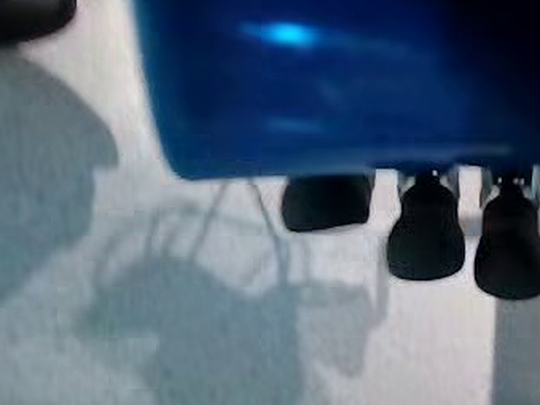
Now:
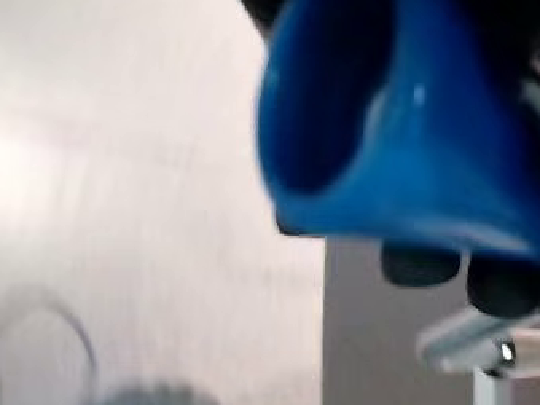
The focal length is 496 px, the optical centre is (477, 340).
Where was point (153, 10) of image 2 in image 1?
out of view
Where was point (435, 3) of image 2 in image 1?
moved
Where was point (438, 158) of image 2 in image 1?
moved
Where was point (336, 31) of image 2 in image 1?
moved
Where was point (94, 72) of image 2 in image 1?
out of view
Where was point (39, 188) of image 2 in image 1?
out of view
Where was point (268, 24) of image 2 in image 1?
on the gripper
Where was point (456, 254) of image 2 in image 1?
on the gripper
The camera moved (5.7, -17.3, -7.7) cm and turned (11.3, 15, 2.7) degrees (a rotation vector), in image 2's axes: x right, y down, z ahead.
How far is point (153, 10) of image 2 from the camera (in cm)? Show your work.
Same point in image 1: out of view, so can't triangulate
Depth ≈ 41.7 cm
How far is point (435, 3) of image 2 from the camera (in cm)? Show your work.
Same point in image 1: it moved, so can't triangulate
Depth ≈ 5.9 cm
